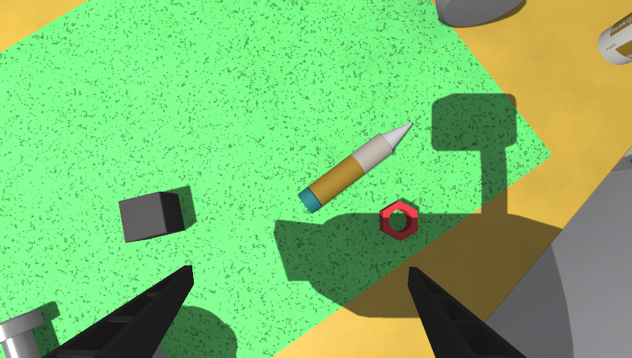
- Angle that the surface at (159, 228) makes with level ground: 0°
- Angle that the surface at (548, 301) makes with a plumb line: 0°
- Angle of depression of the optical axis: 83°
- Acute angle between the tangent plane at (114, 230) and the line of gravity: 90°
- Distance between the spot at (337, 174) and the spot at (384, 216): 0.046 m
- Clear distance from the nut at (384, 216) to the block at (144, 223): 0.152 m
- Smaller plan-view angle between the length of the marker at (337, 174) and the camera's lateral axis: 37°
